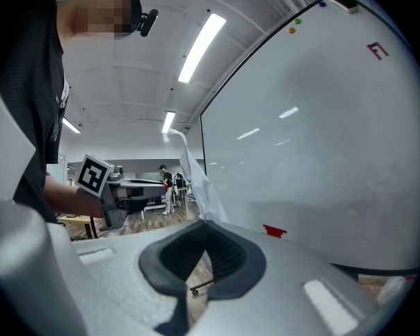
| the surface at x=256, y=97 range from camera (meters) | 0.3 |
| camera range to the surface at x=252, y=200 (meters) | 0.3 |
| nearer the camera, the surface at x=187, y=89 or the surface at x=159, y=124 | surface at x=187, y=89 |
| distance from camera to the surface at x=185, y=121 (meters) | 4.3 |
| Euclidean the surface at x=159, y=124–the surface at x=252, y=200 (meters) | 5.0 |
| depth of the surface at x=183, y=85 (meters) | 2.5 |
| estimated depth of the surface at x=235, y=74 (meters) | 0.3 |
